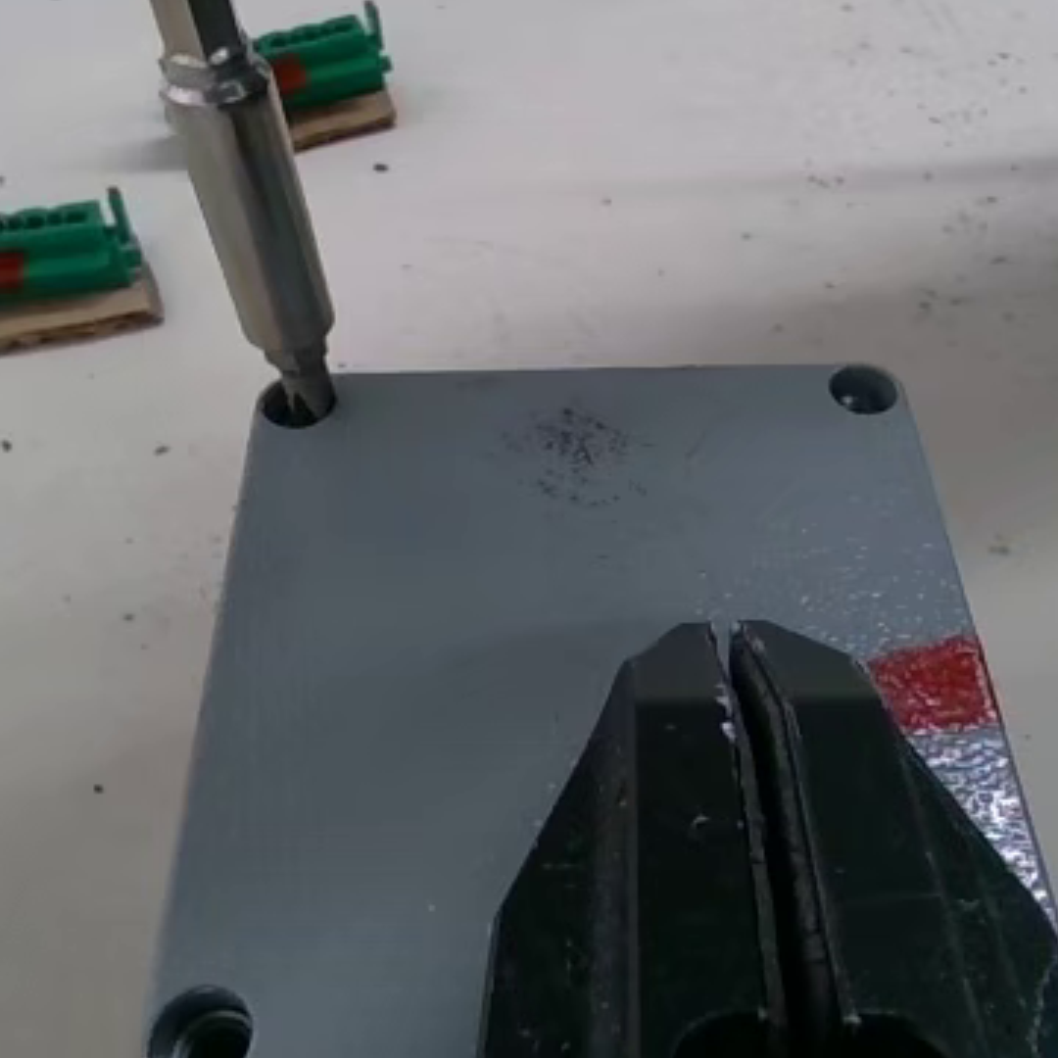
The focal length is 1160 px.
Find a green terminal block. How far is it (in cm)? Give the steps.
Position in the image: (327, 63)
Edges: (315, 25), (338, 101)
Apparent size = √((338 - 315)² + (101 - 25)²) = 79 px
Actual size ≈ 1.6 cm
Distance = focal length × actual size / apparent size = 1160 × 1.6 / 79 = 23.5 cm
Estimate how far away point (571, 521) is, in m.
0.116
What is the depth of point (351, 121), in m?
0.248
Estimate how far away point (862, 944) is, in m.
0.061
